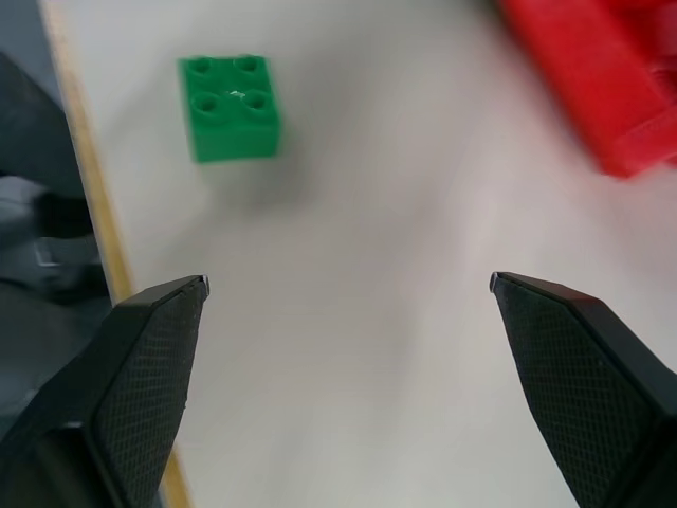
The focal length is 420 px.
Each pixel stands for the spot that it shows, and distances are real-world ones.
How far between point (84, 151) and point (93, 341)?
0.122 meters

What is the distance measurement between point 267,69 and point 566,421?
0.505 ft

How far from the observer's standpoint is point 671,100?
178mm

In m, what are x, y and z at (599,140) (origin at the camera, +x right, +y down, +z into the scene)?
(0.126, -0.054, 0.196)

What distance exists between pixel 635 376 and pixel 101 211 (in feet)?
0.533

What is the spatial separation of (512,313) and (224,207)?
0.111 meters

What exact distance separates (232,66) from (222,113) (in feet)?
0.074

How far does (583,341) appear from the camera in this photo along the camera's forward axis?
0.069 metres

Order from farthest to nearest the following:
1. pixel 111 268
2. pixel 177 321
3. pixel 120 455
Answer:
pixel 111 268
pixel 177 321
pixel 120 455

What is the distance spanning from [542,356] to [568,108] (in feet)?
0.569

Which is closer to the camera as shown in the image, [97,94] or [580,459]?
[580,459]

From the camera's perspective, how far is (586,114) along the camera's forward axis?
7.78 inches

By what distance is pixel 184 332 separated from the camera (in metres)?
0.089

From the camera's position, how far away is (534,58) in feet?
0.700

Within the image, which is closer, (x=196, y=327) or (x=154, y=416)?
(x=154, y=416)

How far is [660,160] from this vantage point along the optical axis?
0.182 metres

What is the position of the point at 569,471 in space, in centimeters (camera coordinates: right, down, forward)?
(4.1, 3.7, 7.1)

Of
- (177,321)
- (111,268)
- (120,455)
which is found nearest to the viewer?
(120,455)

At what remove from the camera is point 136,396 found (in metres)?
0.065

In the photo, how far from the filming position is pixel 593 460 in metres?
0.066

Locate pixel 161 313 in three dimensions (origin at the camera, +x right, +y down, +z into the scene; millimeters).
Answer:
(-32, 11, 77)

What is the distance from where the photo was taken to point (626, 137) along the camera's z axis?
0.608 feet

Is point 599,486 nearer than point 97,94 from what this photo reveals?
Yes
